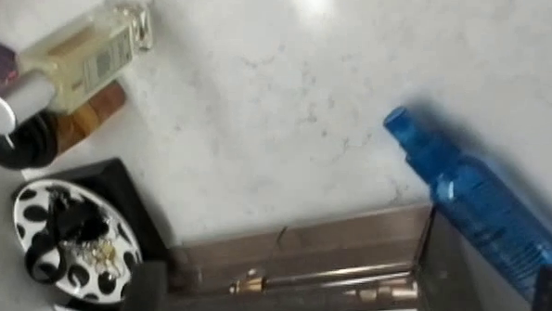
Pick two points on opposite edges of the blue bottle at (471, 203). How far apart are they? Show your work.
Physical size ≈ 3.1 cm
Endpoints: (452, 222), (498, 178)
Size in the image = √((498 − 452)² + (222 − 178)²) = 64 px
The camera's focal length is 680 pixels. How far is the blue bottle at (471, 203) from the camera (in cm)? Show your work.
Distance = focal length × physical size / size in the image = 680 × 3.1 / 64 = 32.9 cm
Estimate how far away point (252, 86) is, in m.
0.374
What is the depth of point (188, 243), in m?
0.459
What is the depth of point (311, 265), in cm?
35.4
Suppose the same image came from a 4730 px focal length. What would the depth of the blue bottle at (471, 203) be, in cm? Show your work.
Distance = focal length × physical size / size in the image = 4730 × 3.1 / 64 = 229.1 cm
